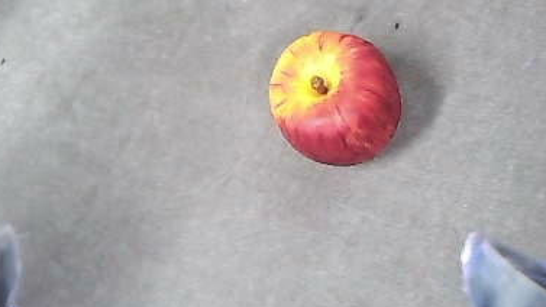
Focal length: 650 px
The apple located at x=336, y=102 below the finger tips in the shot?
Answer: no
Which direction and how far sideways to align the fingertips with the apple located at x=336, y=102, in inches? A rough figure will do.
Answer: right 2
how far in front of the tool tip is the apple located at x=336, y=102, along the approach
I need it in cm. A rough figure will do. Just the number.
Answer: 20
